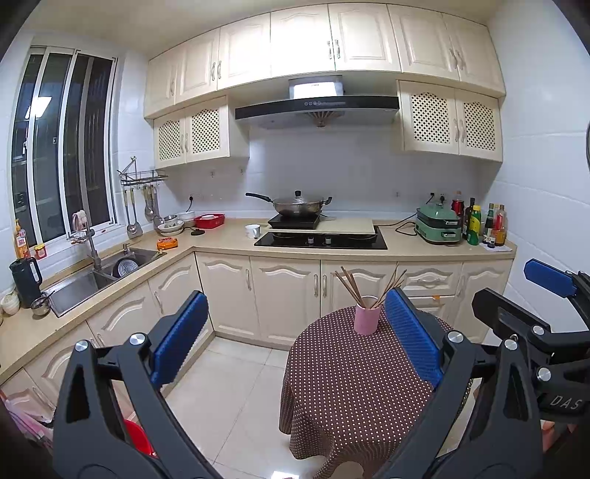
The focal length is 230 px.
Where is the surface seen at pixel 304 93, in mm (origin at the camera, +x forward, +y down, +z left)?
(1131, -763, -42)

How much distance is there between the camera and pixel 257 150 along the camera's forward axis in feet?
5.442

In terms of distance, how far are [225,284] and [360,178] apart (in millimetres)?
1158

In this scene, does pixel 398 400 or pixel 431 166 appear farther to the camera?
pixel 431 166

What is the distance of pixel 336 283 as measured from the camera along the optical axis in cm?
117.5

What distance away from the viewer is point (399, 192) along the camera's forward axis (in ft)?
4.910

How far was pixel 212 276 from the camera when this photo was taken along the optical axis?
1360 mm

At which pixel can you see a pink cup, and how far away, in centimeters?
[367,315], 63.1 centimeters

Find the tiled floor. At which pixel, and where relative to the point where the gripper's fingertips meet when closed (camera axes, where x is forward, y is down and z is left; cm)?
[235,387], offset (96.4, 93.3, 37.0)

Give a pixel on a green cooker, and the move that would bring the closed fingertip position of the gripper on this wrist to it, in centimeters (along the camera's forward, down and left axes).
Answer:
(439, 222), offset (95.8, -6.2, -79.4)

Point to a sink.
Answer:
(92, 276)

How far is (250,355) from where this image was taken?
54.17 inches

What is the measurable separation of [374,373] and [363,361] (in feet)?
0.177

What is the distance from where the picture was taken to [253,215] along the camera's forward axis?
1.821 m

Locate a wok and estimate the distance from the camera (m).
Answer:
(298,204), 1.320 m

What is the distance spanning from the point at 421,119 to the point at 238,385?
1.914 meters

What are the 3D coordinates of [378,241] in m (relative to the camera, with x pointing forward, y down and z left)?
(1.257, 0.078, -0.476)

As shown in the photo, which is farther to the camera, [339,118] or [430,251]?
[339,118]

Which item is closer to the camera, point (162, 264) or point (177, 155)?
point (162, 264)

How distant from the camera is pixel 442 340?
63 mm

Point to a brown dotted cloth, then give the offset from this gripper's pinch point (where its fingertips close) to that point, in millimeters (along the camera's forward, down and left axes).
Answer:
[354,383], offset (340, 364, -149)

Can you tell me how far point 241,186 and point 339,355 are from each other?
4.900 feet

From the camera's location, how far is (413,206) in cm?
149.3
